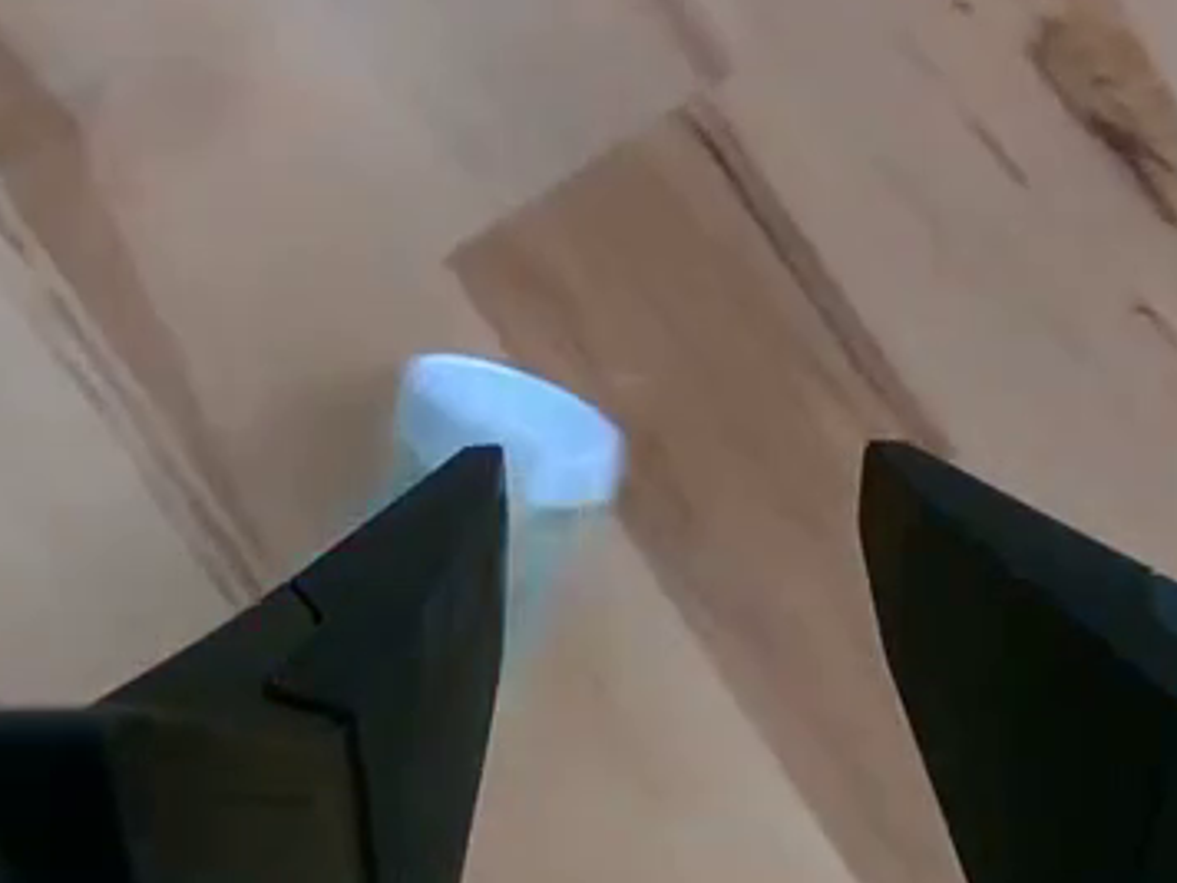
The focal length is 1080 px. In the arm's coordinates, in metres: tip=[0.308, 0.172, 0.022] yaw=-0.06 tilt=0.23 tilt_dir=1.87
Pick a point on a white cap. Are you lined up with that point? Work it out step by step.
White cap: at (471, 401)
Going straight down, the gripper lands at: (701, 404)
Gap right in the picture ≈ -0.030 m
Gap up in the picture ≈ 0.001 m
Picture right, in the arm's axes = (cos(yaw), sin(yaw)) = (cos(-0.06), sin(-0.06)) = (0.998, -0.060)
Picture up, in the arm's axes = (-sin(yaw), cos(yaw)) = (0.060, 0.998)
Move = gap right * picture right + gap up * picture up = -0.030 * (0.998, -0.060) + 0.001 * (0.060, 0.998) = (-0.030, 0.003) m
Goal = tip + move = (0.308, 0.172) + (-0.030, 0.003) = (0.278, 0.175) m
Length of the move = sqrt((-0.030)^2 + 0.003^2) = 0.030 m
Lined up (within 0.02 m)? 0.030 >= 0.02, so no
